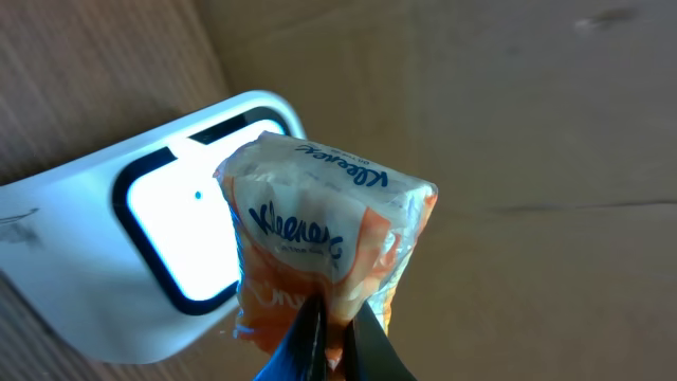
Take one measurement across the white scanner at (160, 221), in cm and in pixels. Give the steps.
Real size ~ 8.7 cm
Edge pixels: (129, 140), (203, 334)
Apparent size = sqrt((203 - 129)**2 + (334 - 140)**2) = 208 px
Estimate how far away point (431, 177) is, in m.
0.231
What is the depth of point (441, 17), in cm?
18.5
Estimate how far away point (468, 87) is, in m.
0.195
